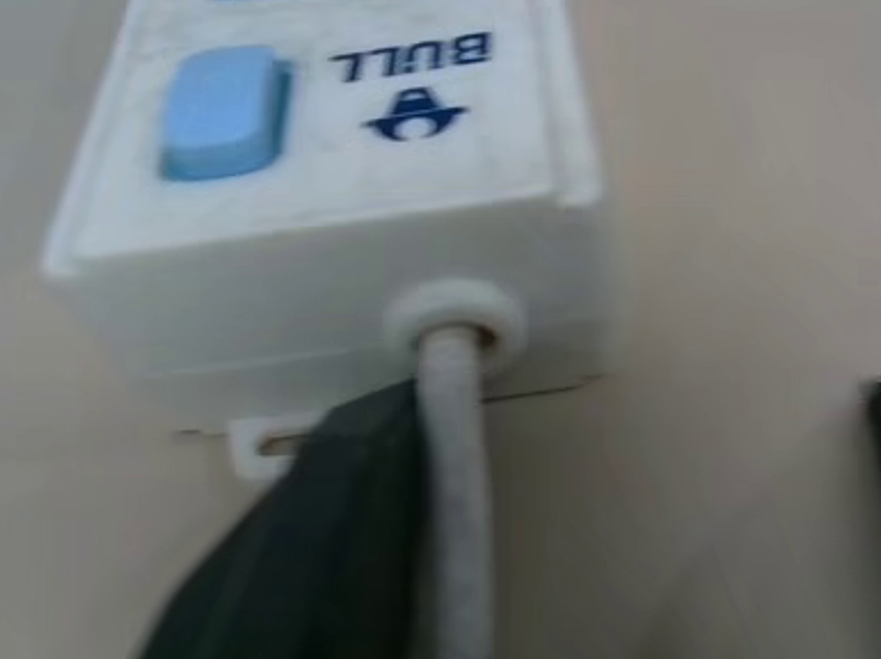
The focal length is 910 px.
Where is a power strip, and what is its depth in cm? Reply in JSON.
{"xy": [339, 152], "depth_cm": 9.1}
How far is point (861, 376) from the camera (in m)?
0.11
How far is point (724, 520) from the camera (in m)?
0.10
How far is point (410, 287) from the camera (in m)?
0.09
